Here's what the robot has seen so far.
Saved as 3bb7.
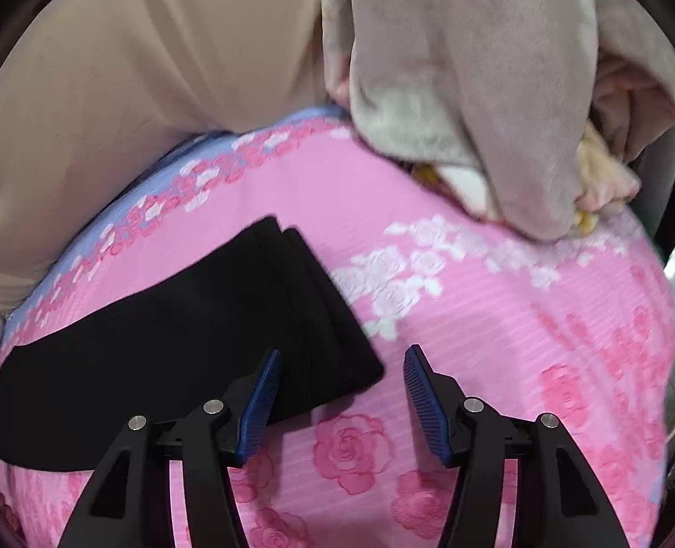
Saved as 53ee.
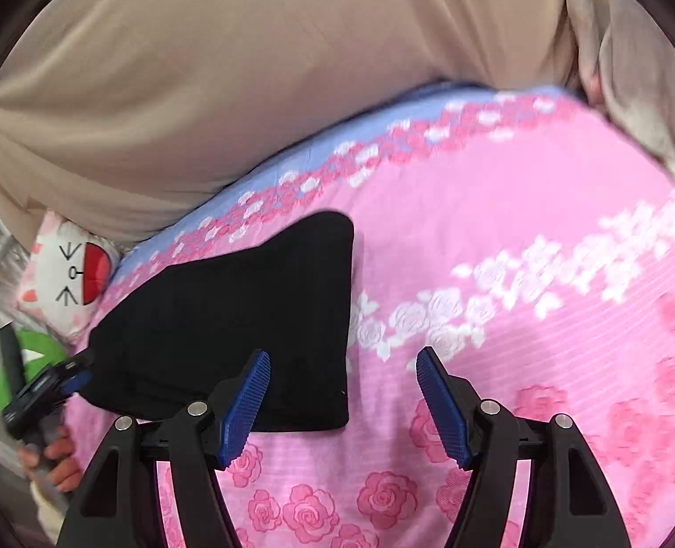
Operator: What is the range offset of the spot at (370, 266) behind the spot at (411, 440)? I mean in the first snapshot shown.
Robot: 7.1 centimeters
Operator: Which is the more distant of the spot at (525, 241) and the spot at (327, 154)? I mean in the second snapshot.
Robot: the spot at (327, 154)
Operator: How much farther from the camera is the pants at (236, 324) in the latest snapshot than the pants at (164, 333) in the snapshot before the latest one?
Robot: 9.1 centimeters
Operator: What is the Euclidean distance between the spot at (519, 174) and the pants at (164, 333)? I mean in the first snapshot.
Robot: 29.1 centimeters
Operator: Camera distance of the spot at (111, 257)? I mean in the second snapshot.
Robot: 65.1 centimeters
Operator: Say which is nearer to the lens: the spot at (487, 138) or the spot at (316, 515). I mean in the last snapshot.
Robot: the spot at (316, 515)
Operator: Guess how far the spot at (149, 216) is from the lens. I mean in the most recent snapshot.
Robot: 55.5 centimeters
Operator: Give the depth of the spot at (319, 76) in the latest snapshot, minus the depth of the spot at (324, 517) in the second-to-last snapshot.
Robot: 25.3 centimeters
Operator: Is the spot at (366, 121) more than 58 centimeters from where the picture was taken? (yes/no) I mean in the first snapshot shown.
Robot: no
